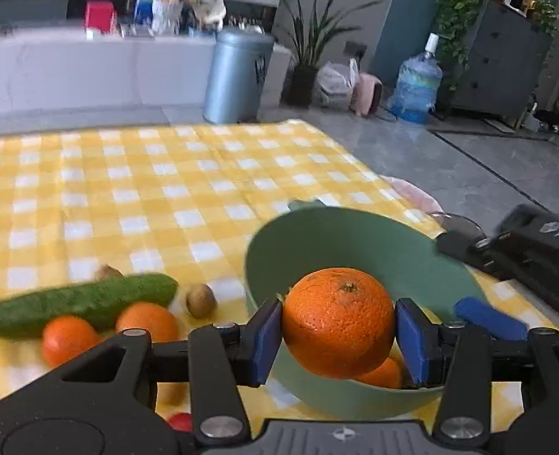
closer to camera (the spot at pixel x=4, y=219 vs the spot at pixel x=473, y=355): the spot at pixel x=473, y=355
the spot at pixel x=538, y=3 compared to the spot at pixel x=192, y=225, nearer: the spot at pixel x=192, y=225
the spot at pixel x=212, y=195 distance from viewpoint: 19 inches
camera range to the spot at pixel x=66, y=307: 10 inches
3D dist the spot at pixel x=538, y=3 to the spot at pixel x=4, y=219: 151 inches
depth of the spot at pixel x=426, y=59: 90 inches
